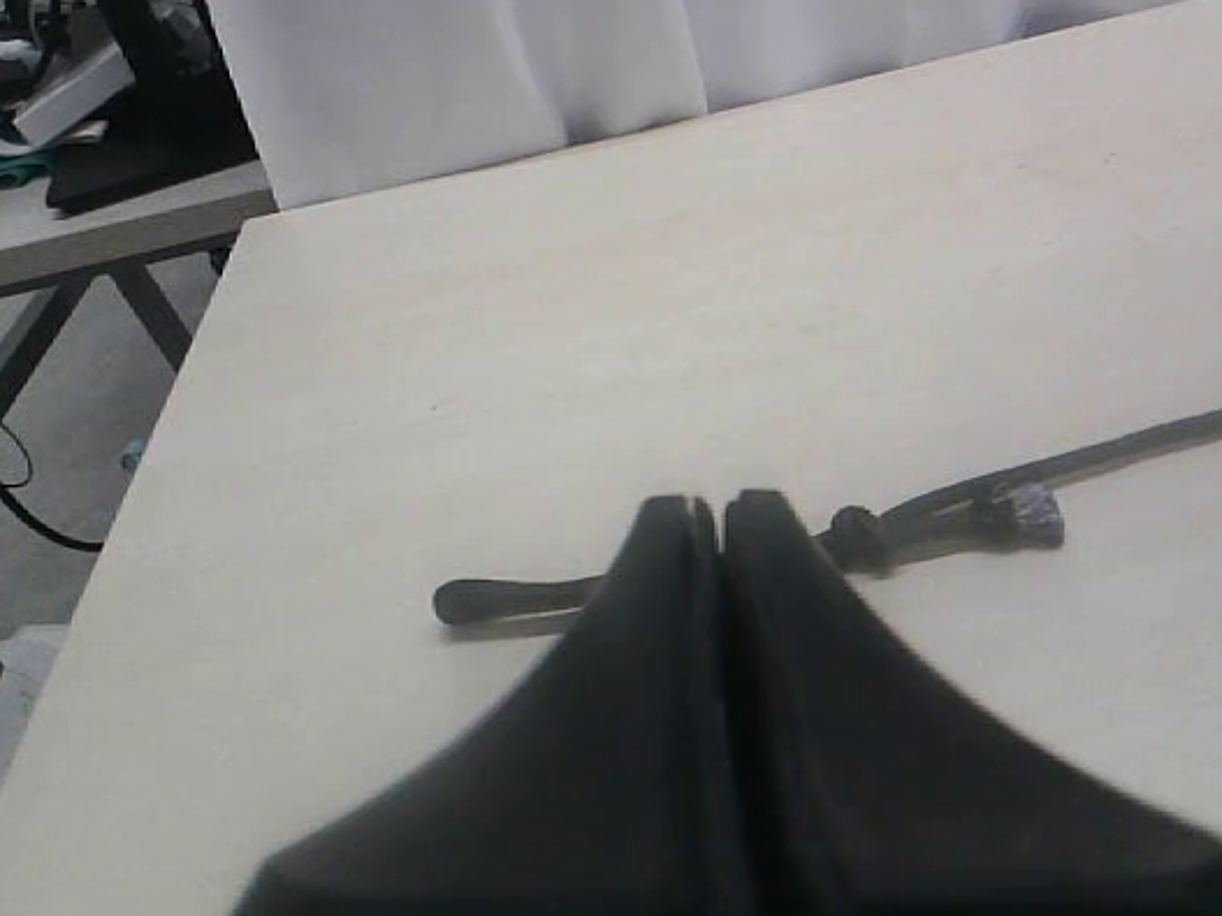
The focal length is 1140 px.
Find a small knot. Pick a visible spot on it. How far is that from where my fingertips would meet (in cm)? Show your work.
Where the fingertips would meet: at (726, 628), depth: about 12.0 cm
Small knot: at (856, 539), depth: about 37.1 cm
Ahead = object depth - fingertip depth = 37.1 - 12.0 = 25.1 cm
Right of the fingertips: about 4.6 cm
Down from the fingertips: about 3.8 cm
Straight-line distance = sqrt(ahead^2 + right^2 + down^2) = sqrt(25.1^2 + 4.6^2 + 3.8^2) = 25.8 cm
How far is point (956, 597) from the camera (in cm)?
34.8
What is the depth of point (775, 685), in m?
0.08
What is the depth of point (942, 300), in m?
0.48
